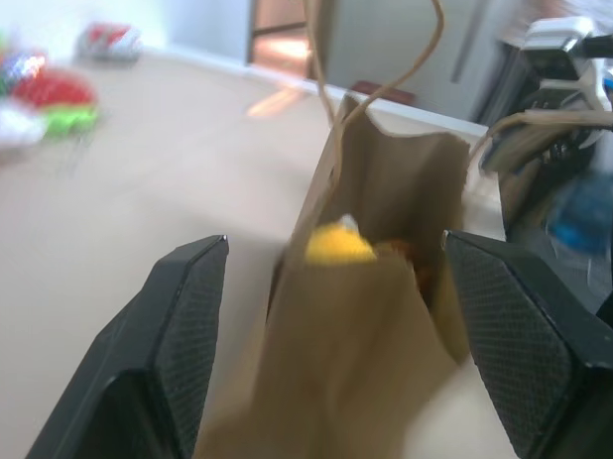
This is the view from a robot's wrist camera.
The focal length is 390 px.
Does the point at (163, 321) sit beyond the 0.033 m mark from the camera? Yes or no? yes
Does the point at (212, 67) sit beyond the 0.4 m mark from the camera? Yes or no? yes
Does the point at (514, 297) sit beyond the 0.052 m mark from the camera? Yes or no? yes
